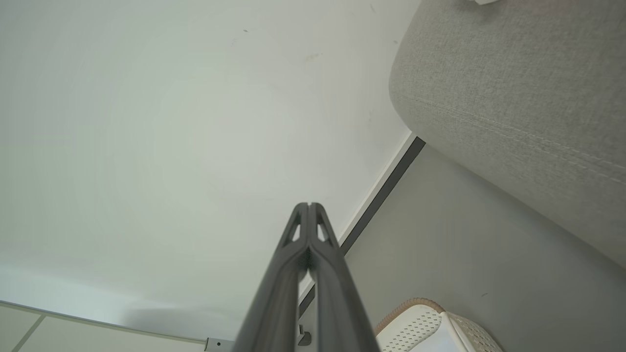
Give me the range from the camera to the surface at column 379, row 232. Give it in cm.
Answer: Close to 82 centimetres.
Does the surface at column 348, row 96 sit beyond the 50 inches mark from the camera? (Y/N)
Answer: N
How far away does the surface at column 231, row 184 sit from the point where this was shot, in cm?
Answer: Close to 74 centimetres.
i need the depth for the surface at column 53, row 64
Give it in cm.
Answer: I'd estimate 52 centimetres.
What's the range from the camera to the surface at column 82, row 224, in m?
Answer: The surface at column 82, row 224 sits about 0.74 metres away.
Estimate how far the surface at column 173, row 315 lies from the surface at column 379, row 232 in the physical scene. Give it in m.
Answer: About 0.93 metres, straight-line.
